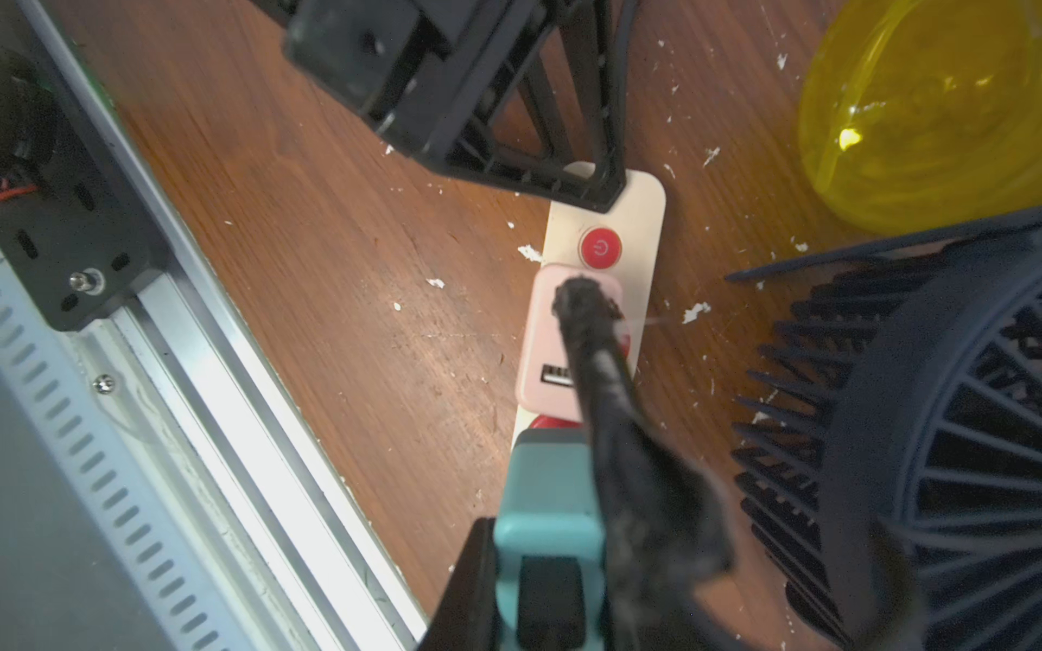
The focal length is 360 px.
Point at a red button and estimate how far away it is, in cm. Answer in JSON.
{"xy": [601, 249], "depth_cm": 16.2}
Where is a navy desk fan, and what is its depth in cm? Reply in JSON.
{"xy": [931, 450], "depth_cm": 7.1}
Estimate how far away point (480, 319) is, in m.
0.182
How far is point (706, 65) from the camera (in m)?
0.160
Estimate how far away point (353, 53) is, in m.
0.067
